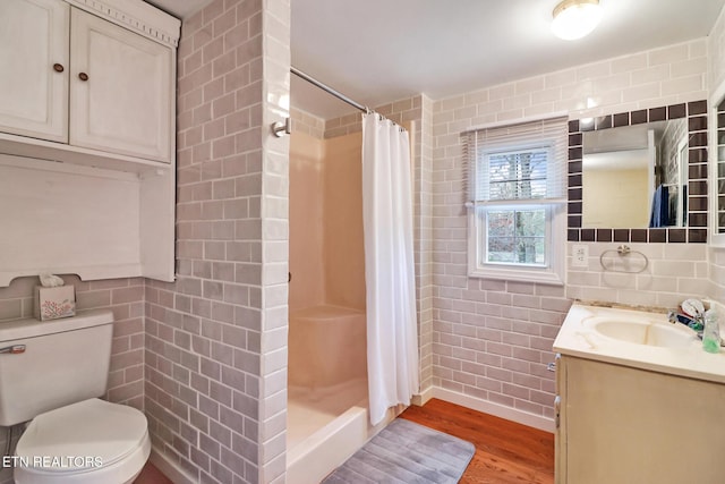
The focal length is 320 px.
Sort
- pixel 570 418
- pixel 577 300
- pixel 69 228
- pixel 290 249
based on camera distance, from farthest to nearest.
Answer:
pixel 290 249 → pixel 577 300 → pixel 69 228 → pixel 570 418

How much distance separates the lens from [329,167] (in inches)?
117

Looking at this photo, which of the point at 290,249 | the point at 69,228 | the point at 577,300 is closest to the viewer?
the point at 69,228

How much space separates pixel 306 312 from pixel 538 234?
6.22 ft

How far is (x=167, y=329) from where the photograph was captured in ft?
5.74

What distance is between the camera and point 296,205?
281 cm

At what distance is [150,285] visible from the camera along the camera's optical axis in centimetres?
187

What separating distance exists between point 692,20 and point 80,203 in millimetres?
3238

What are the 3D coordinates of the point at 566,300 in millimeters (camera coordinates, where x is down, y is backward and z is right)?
(386, -2115, 1339)

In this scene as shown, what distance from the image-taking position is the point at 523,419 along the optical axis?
224cm

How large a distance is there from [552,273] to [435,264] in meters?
0.82

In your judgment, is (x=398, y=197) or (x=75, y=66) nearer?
(x=75, y=66)

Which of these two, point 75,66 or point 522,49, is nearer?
point 75,66

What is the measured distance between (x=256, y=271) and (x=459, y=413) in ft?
6.42

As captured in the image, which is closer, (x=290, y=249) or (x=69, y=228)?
(x=69, y=228)

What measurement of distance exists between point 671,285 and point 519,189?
996mm

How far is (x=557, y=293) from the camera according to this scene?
214 centimetres

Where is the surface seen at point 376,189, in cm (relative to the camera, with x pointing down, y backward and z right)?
(-33, -206, 9)

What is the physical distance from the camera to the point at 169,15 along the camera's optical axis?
5.27ft

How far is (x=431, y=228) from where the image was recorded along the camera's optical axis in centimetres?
262

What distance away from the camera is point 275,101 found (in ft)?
4.35

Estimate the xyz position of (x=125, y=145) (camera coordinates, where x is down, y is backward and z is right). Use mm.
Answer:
(-452, -1516, -1114)

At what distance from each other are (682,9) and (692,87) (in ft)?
1.50
